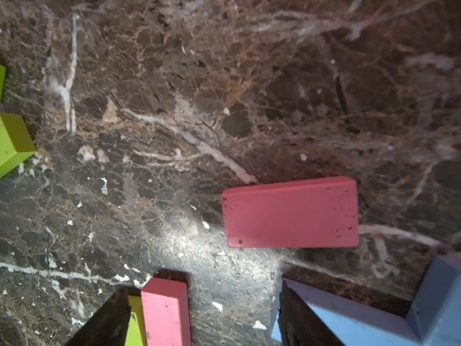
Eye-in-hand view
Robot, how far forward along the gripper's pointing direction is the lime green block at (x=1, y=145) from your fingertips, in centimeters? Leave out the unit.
8.3
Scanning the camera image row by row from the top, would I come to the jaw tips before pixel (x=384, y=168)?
no
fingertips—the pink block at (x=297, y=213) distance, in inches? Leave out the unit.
2.3
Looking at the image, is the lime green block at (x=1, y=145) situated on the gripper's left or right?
left
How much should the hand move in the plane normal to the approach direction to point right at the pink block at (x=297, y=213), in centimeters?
4.4 to the right, then 3.4 up
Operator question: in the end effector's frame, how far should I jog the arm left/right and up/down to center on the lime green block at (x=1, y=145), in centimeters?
15.2 to the left, then 4.4 up
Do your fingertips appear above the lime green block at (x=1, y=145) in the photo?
no
